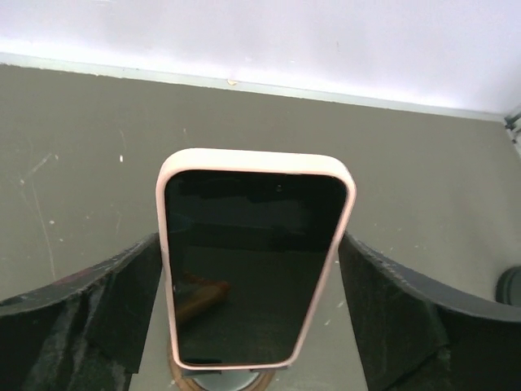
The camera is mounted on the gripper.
### Work out how far the gripper fingertips are from the phone near [254, 221].
2.3 centimetres

